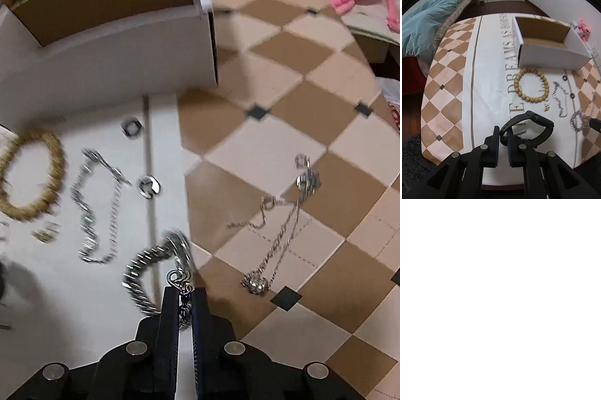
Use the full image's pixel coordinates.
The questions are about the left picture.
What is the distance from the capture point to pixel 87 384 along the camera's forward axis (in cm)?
5.5

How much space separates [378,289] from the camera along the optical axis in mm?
137

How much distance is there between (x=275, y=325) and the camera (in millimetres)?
140

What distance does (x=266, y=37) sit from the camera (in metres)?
0.192

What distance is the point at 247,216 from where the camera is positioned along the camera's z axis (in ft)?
0.517

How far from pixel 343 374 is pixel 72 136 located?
0.254 meters

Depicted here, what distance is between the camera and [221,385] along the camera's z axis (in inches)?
2.33

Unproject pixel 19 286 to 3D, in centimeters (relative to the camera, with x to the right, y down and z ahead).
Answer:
(-13.5, 6.2, 16.0)

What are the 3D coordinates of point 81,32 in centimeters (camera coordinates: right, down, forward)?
(-11.6, -17.5, 21.7)

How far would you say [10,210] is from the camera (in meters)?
0.174

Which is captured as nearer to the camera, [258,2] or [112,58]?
[112,58]

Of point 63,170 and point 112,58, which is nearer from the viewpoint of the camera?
point 112,58

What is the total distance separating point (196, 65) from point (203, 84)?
2.2 centimetres

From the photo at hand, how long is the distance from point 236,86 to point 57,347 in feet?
0.739

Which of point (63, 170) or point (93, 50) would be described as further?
point (63, 170)

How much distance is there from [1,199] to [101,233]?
0.103 m

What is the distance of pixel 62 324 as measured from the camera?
15.1 centimetres

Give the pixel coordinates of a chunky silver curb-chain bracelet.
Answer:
[151, 274]
